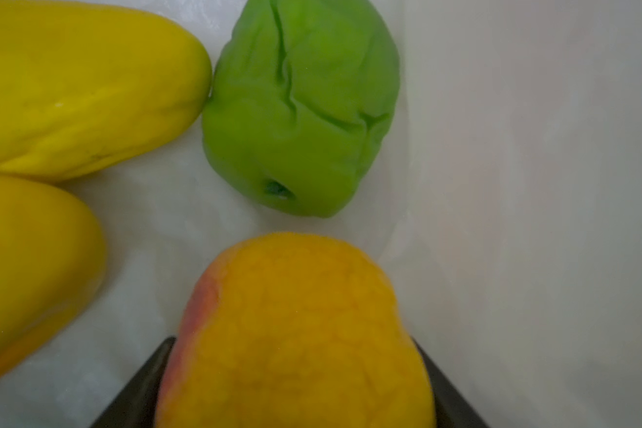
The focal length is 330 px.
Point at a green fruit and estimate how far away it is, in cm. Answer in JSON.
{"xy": [302, 94], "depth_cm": 9.4}
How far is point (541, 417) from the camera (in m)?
0.130
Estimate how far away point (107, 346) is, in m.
0.106
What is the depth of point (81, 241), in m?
0.092
